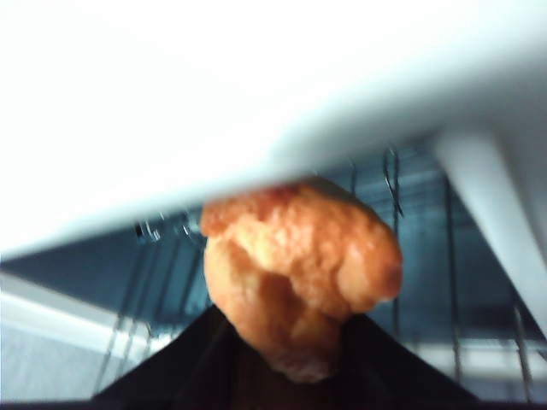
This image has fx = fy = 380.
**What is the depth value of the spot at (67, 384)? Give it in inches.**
16.6 in

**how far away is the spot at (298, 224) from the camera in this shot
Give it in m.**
0.083 m

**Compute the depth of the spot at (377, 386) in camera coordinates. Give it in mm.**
70 mm

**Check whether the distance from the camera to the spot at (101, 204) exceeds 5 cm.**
yes

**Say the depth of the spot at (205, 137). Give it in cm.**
6.9 cm

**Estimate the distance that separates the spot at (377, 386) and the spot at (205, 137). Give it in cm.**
5.5 cm

